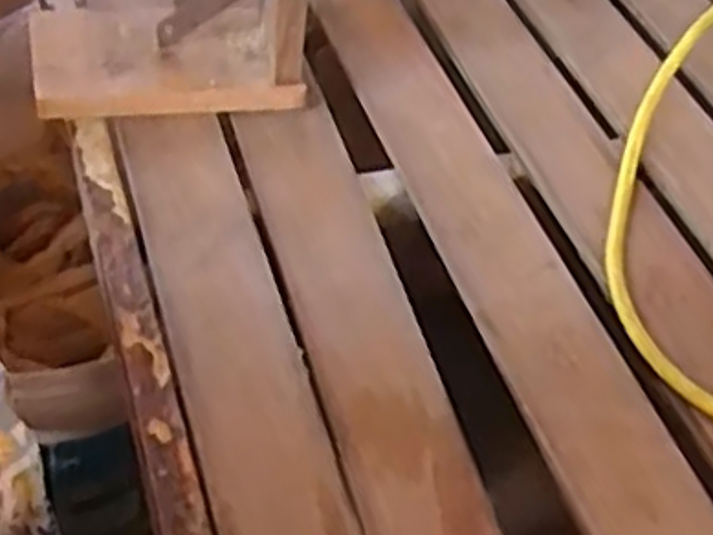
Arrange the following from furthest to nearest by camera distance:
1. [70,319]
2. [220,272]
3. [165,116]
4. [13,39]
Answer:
1. [13,39]
2. [70,319]
3. [165,116]
4. [220,272]

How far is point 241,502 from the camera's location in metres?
0.47

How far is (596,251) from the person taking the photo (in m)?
0.59

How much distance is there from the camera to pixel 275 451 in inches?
18.74

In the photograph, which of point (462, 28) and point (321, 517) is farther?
point (462, 28)

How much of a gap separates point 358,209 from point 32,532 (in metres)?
0.24

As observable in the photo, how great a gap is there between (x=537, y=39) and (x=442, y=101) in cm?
10.5

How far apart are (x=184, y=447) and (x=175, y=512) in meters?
0.03

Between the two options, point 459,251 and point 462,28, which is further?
point 462,28

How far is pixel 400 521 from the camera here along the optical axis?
0.48m

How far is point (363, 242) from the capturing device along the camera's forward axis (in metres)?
0.57

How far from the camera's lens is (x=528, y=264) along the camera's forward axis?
0.58 metres

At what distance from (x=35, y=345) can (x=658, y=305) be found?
38.4 cm

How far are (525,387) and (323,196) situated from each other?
14.6cm

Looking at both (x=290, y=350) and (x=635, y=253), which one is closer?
(x=290, y=350)

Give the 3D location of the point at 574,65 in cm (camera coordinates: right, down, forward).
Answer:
(14.0, -13.2, 70.6)

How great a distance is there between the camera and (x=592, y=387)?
53.5cm

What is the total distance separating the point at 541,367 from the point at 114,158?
10.06 inches

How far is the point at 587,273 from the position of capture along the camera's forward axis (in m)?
0.58

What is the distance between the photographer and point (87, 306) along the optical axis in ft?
2.28

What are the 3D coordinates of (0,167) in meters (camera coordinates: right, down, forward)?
(-0.274, -0.076, 0.800)

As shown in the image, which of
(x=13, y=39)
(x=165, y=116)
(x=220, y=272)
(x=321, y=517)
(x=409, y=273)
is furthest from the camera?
(x=409, y=273)

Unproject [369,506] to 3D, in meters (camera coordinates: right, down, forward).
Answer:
(0.004, 0.104, 0.486)
